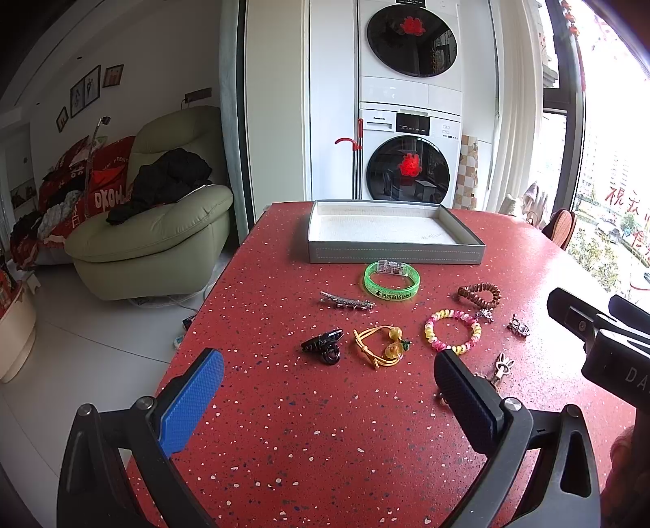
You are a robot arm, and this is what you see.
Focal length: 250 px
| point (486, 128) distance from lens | 118.3 centimeters |
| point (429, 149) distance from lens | 118.0 centimeters |
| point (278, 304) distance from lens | 29.9 centimeters |
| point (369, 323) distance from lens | 26.6 centimeters |
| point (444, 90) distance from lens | 96.5 centimeters |
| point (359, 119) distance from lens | 98.8 centimeters |
